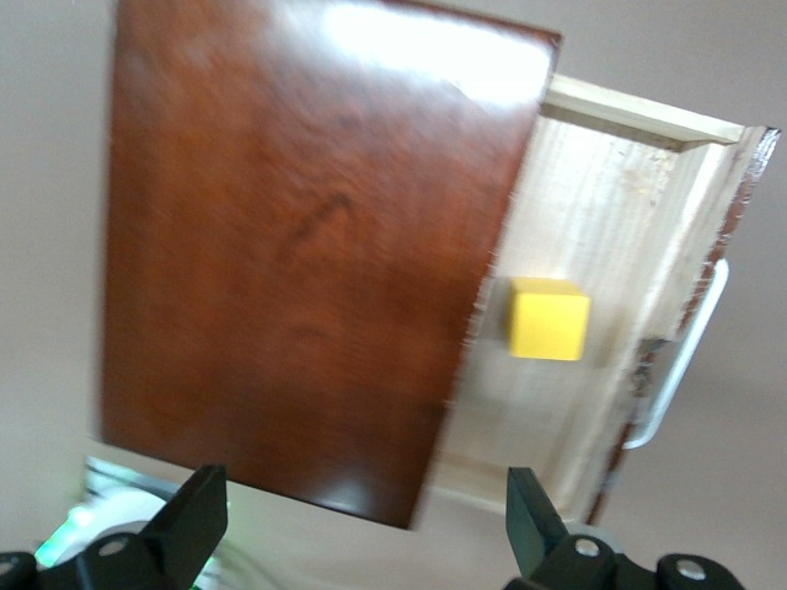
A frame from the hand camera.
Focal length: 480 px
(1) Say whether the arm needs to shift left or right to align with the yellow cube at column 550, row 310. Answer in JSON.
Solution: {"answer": "right"}
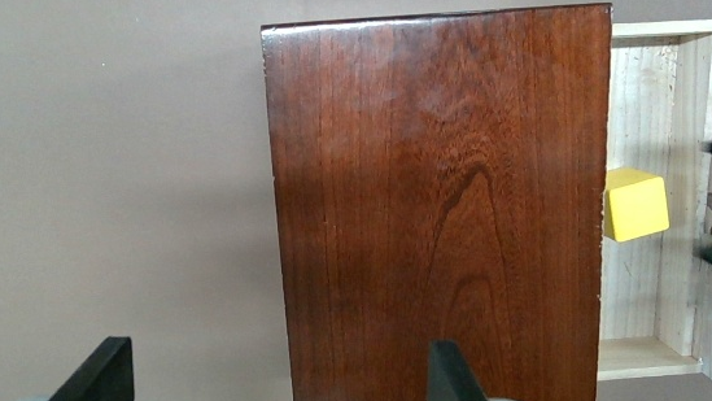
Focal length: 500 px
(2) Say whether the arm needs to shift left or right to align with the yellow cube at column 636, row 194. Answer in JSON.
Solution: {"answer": "right"}
